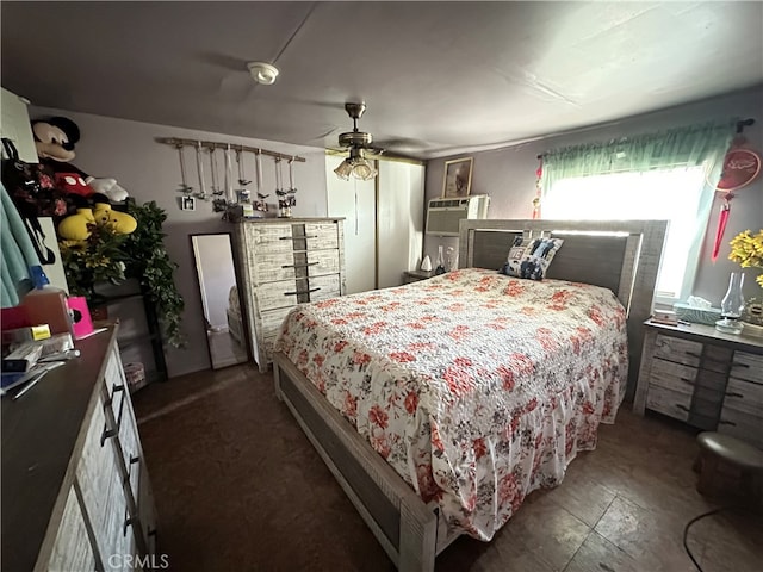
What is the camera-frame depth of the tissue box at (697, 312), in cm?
207.6
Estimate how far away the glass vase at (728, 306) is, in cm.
192.9
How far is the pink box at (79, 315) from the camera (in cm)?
128.3
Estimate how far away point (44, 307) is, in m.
1.132
